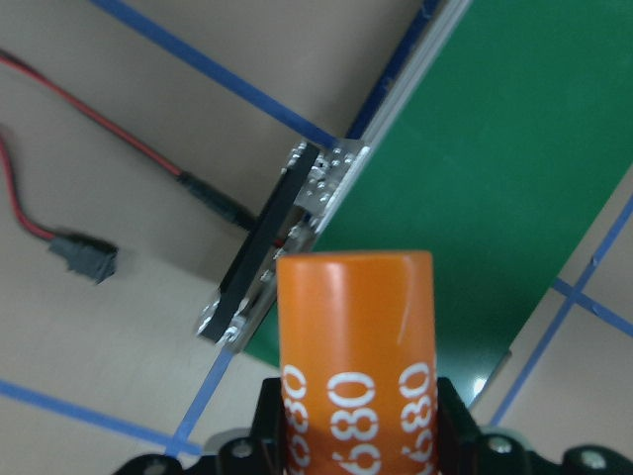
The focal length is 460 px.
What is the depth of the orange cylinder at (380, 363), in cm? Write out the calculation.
Physical size ≈ 4.4 cm
Edge pixels: (281, 367), (436, 361)
Size in the image = √((436 − 281)² + (367 − 361)²) = 155 px
Depth = focal length × physical size / size in the image = 460 × 4.4 / 155 = 13.1 cm
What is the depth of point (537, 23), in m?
0.250
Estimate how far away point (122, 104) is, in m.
0.275
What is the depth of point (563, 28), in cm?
25.4
